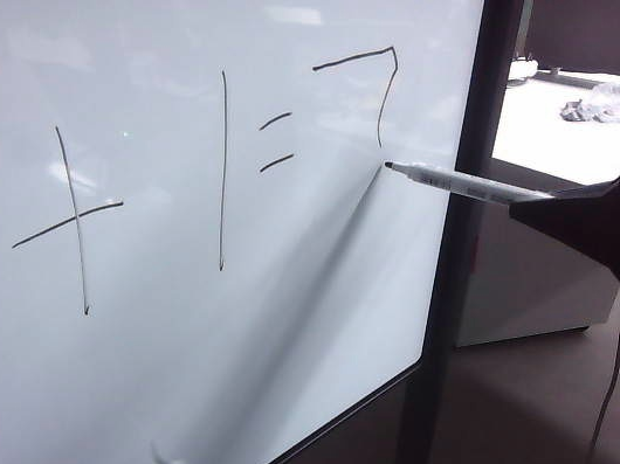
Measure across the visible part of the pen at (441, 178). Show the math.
Actual size ≈ 11.7 cm
Endpoints: (387, 166), (531, 200)
Apparent size = √((531 - 387)² + (200 - 166)²) = 148 px
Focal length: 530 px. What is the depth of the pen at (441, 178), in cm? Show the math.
Depth = focal length × actual size / apparent size = 530 × 11.7 / 148 = 41.9 cm
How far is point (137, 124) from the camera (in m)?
0.28
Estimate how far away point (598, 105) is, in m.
1.13
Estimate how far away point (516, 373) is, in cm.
150.9
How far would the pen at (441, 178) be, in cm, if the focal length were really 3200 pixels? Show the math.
Depth = focal length × actual size / apparent size = 3200 × 11.7 / 148 = 253.0 cm
